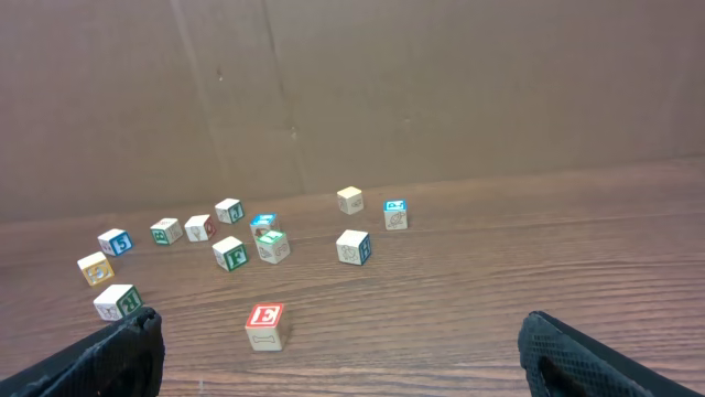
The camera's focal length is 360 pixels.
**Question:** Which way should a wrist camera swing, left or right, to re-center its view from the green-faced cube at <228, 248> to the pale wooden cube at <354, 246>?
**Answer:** Right

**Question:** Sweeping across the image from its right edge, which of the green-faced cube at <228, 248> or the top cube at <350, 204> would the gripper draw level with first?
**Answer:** The top cube

